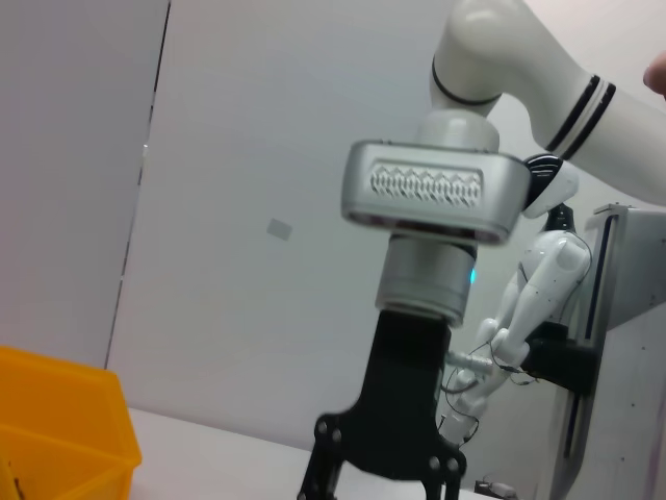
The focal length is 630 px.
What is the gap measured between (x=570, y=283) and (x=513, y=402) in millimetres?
724

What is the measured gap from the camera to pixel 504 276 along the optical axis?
94.52 inches

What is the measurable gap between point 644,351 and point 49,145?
5.737ft

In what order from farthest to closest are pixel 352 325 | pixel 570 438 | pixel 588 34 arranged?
pixel 588 34, pixel 570 438, pixel 352 325

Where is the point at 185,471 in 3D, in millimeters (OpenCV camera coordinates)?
(-141, 219, 640)

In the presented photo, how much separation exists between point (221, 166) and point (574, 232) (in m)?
1.51

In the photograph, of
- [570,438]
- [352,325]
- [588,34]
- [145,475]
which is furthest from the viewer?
[588,34]

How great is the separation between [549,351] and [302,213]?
129.6 centimetres

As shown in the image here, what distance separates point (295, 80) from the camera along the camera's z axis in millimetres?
805

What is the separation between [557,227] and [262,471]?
1.58 meters

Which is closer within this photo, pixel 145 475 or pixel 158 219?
pixel 145 475

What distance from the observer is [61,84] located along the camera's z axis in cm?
80.8

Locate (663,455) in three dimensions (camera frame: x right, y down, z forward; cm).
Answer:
(103.4, 62.3, 196.0)

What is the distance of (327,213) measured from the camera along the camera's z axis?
2.624 feet

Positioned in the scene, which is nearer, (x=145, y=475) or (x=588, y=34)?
(x=145, y=475)

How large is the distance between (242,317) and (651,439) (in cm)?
162.0

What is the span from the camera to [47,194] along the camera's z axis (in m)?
0.82

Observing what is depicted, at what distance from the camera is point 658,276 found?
1869 millimetres

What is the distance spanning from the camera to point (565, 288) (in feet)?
5.92

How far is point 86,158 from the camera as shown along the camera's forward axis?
0.82 m

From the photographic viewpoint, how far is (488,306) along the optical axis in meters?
2.41

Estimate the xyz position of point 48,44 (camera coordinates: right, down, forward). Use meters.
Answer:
(-0.349, -0.262, 0.806)
